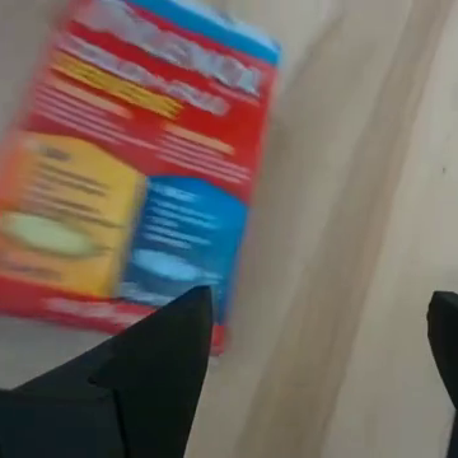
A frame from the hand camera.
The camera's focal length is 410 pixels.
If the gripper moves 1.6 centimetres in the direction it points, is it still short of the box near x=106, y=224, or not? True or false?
True.
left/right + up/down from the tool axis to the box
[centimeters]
6.8 left / 1.2 up
